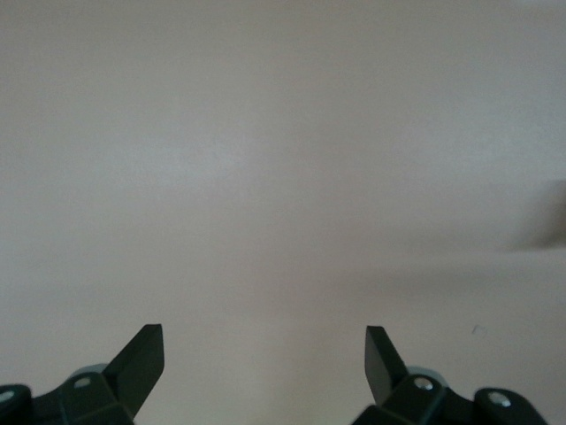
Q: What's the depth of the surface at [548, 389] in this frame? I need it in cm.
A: About 62.7 cm.
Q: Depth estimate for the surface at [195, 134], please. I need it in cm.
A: About 62.8 cm.
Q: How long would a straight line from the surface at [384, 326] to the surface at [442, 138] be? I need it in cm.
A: About 35.6 cm.
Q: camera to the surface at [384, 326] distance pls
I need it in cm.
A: About 63.6 cm.
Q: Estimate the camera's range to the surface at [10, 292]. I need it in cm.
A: About 67.2 cm.
